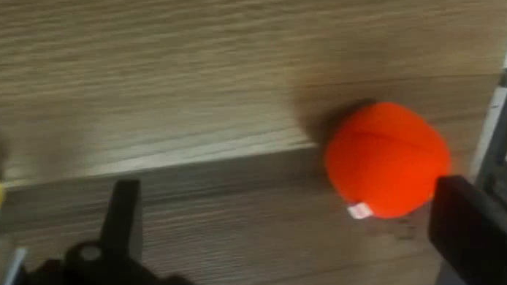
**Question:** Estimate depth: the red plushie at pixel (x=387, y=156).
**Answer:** 23.4 centimeters

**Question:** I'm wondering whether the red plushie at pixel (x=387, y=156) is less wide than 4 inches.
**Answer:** yes

